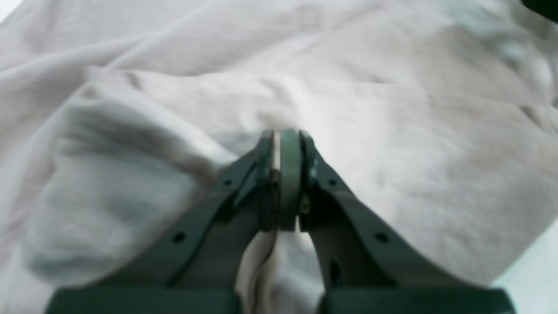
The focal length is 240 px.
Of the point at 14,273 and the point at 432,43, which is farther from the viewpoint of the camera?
the point at 432,43

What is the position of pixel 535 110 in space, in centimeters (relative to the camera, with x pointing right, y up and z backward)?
(15.6, 3.0, -14.4)

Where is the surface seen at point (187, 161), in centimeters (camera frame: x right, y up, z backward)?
(-5.2, -0.1, -12.9)

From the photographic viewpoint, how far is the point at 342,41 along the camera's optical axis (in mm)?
163

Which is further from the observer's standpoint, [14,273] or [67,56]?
[67,56]

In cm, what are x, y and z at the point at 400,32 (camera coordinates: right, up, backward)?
(8.1, 8.8, -16.4)

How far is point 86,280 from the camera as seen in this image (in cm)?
12.3

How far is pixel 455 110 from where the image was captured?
0.15 metres

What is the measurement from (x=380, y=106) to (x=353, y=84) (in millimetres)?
22

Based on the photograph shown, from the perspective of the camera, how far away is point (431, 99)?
0.486ft

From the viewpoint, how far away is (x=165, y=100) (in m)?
0.15

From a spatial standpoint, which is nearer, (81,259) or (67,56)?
(81,259)

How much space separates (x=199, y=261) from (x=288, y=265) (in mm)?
70

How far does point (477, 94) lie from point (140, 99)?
0.20 m

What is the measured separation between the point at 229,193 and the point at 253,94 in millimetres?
90

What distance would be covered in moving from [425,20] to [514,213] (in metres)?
0.14

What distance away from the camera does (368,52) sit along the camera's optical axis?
0.525 ft

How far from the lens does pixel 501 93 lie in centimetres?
14.8

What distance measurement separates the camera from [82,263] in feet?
0.41

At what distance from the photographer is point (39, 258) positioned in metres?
0.12

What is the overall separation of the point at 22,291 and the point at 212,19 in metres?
0.20
